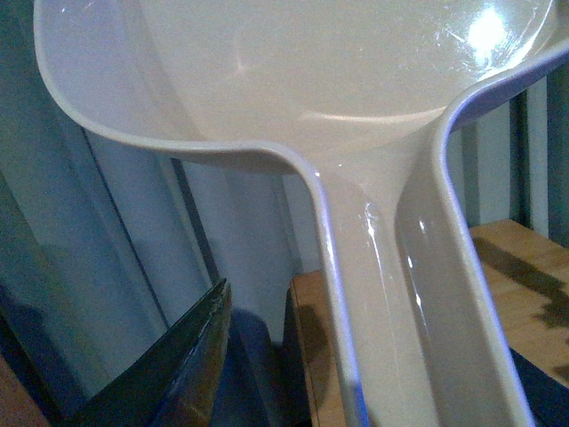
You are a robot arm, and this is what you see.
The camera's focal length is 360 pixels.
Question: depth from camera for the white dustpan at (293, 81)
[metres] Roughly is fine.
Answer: Approx. 0.17 m

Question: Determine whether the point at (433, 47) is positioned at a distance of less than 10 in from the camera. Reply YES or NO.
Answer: YES

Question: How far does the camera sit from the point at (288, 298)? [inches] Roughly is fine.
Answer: Approx. 31 in

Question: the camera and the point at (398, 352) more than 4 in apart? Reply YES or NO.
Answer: NO

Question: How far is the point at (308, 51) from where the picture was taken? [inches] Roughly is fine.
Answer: Approx. 6 in

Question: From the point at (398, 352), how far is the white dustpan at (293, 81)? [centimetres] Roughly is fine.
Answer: Approx. 13 cm

